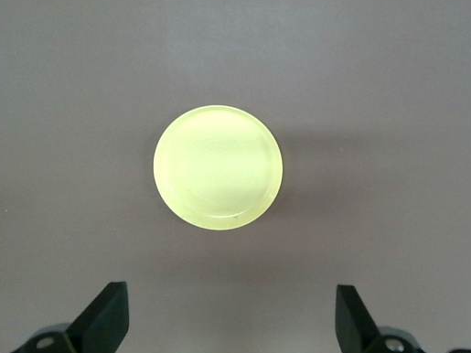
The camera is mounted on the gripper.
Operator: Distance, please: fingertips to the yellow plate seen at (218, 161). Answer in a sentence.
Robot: The fingertips are 36.8 cm from the yellow plate seen at (218, 161).
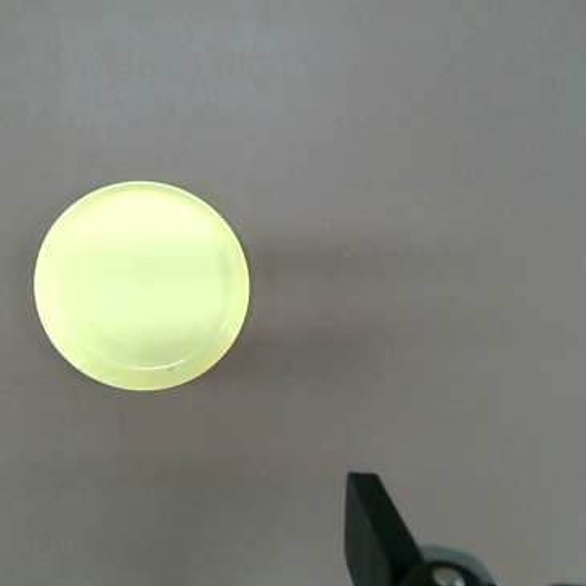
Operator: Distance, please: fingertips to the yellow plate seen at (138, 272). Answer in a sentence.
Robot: The fingertips are 39.3 cm from the yellow plate seen at (138, 272).
